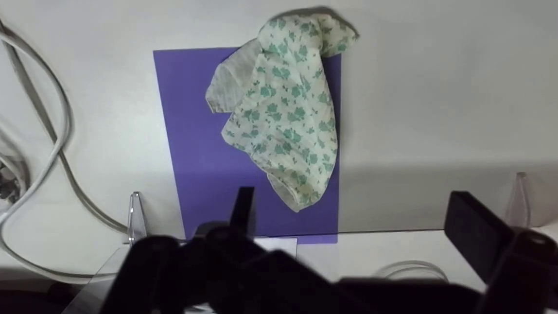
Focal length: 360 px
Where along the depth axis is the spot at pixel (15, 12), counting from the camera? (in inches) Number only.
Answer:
19
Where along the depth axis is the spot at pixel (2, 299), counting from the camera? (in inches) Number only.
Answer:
25
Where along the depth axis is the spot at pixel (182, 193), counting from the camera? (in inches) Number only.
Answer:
23
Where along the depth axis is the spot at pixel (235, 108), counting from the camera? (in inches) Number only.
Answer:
20
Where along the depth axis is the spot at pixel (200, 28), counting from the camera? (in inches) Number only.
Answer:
19
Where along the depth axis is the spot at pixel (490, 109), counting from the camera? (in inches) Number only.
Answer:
20
